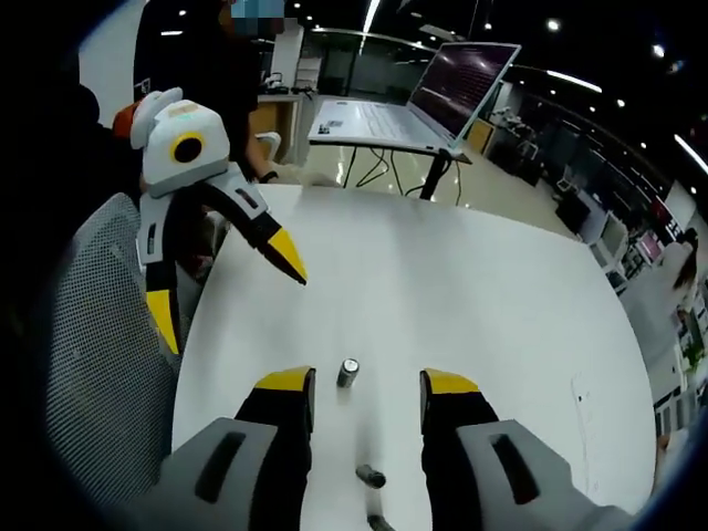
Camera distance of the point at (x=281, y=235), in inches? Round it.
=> About 7in
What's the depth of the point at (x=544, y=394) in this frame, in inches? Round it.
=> About 9in
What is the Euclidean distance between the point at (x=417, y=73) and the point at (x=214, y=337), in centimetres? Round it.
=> About 576cm
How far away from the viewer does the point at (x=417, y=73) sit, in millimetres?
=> About 3688mm
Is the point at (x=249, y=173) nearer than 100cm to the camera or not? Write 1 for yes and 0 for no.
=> 1
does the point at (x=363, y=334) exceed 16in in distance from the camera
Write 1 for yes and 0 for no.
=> 0
